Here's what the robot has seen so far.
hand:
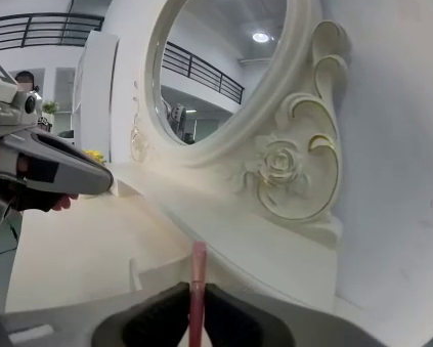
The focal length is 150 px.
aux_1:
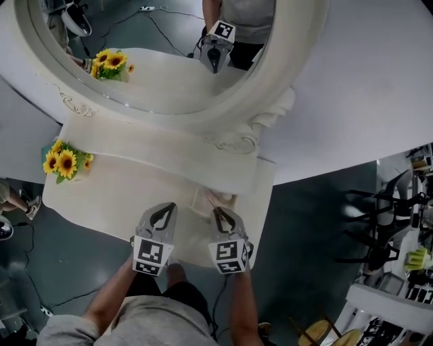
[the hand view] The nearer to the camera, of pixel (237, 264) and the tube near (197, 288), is the tube near (197, 288).
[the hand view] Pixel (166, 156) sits 42.2 cm from the camera.
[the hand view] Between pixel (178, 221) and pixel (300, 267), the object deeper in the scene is pixel (178, 221).
